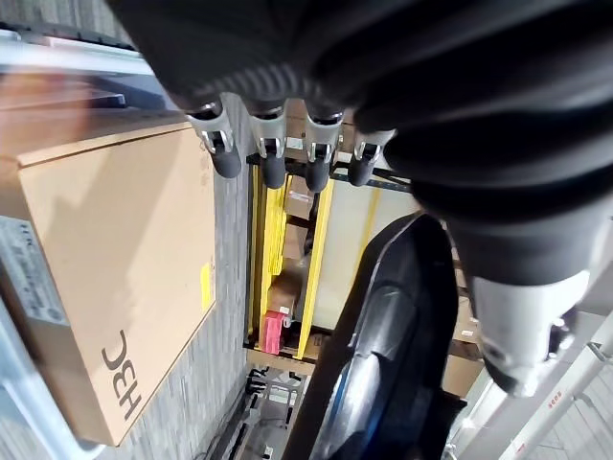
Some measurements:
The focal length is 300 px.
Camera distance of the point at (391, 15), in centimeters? 7.3 centimeters
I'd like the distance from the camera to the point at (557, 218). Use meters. 0.092 meters
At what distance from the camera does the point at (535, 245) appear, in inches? 4.1 inches
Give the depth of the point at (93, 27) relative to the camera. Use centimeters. 69.4 centimeters
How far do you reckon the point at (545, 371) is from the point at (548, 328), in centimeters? 7.5 centimeters
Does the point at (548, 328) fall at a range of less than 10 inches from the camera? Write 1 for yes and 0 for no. 1
